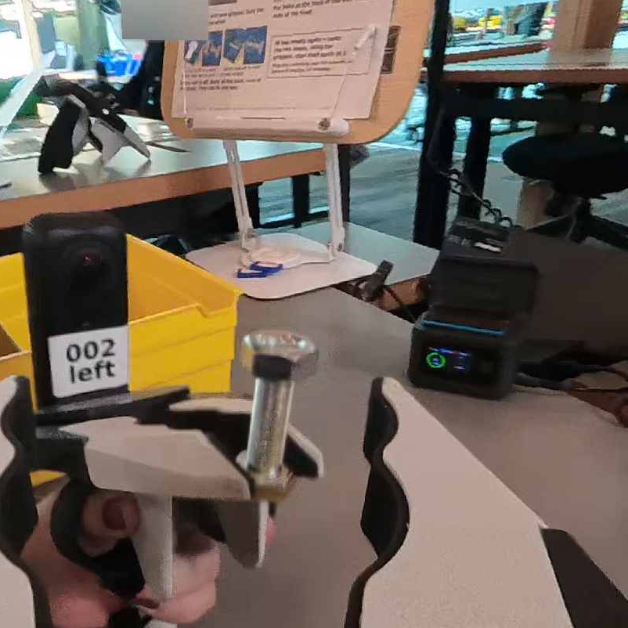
closer to camera: the surface at (99, 572) or the surface at (266, 122)?
The surface at (99, 572) is in front.
Farther one, the surface at (243, 377) or the surface at (1, 626)?
The surface at (243, 377) is deeper.
In this picture, how far from the camera is the surface at (273, 556)? Roughly is fine.
34 cm from the camera.
What's the as-the-crow-flies distance from the surface at (243, 377) to the surface at (1, 626)? Roughly is fine.
That's roughly 49 cm.
how far the surface at (266, 122) from the surface at (273, 556)
Roughly is fine.
Estimated: 51 cm.
